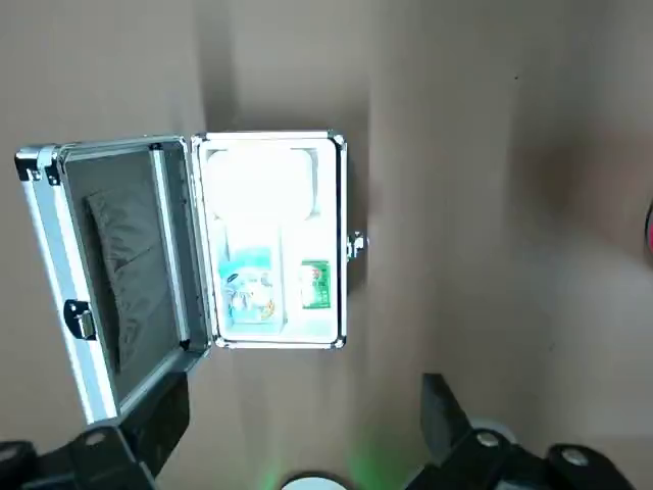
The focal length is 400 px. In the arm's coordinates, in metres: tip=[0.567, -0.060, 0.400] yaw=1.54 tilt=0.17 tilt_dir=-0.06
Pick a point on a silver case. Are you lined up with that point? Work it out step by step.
Silver case: pixel (269, 205)
Going straight down, the gripper lands at: (326, 216)
Error right in the picture ≈ -0.062 m
Error up in the picture ≈ 0.016 m
Picture right, in the arm's axes = (cos(yaw), sin(yaw)) = (cos(1.54), sin(1.54)) = (0.031, 1.000)
Picture up, in the arm's axes = (-sin(yaw), cos(yaw)) = (-1.000, 0.031)
Move = error right * picture right + error up * picture up = -0.062 * (0.031, 1.000) + 0.016 * (-1.000, 0.031) = (-0.018, -0.062) m
Goal = tip + move = (0.567, -0.060) + (-0.018, -0.062) = (0.549, -0.122) m
Length of the move = sqrt((-0.018)^2 + (-0.062)^2) = 0.065 m
Lined up (within 0.02 m)? 0.065 >= 0.02, so no
